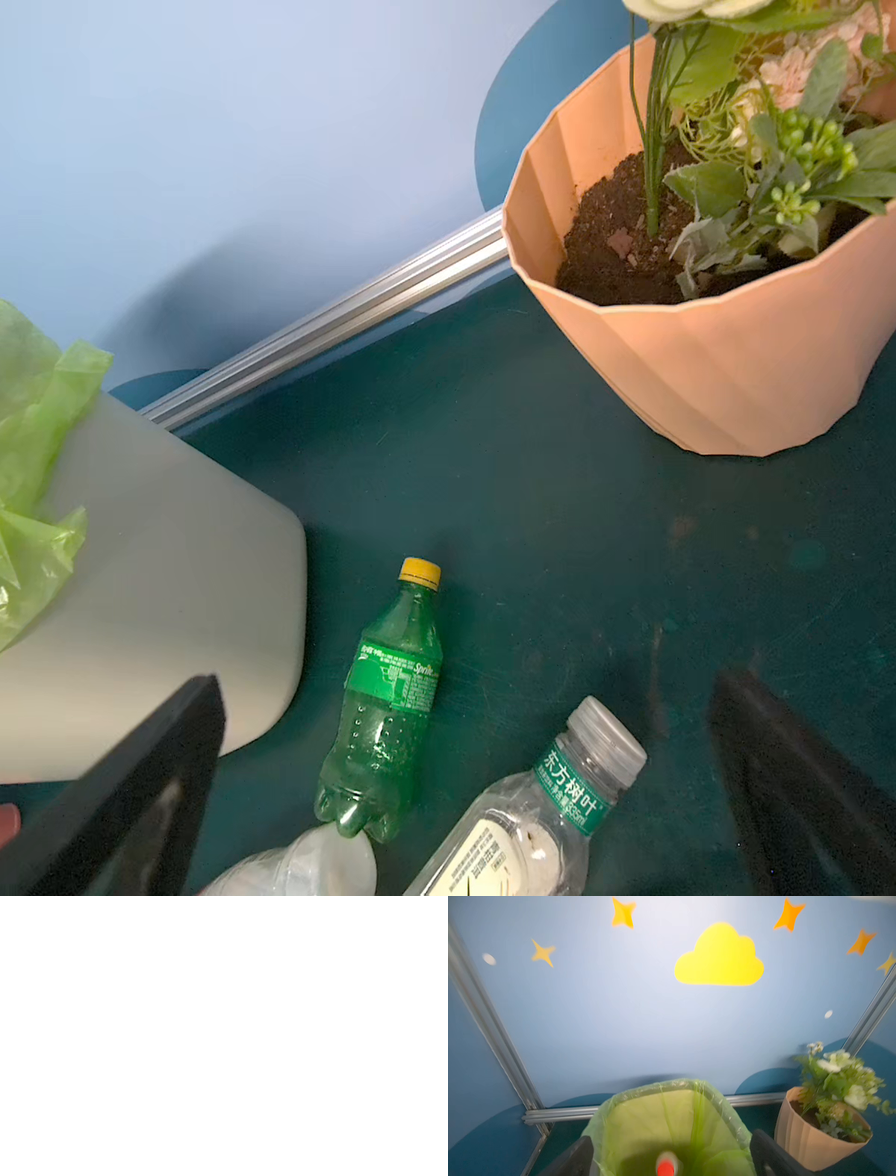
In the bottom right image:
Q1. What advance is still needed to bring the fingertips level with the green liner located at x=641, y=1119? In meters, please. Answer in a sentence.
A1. The forward offset of the green liner located at x=641, y=1119 from the gripper's fingertips along the tool axis is 0.192 m.

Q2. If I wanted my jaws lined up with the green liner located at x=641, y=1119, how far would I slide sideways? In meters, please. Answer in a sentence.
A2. Lining my fingers up with the green liner located at x=641, y=1119 takes a sideways move of 0.057 m left.

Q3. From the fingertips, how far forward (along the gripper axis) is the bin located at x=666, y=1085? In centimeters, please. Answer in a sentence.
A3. The axial distance from the jaws to the bin located at x=666, y=1085 is 21.3 cm.

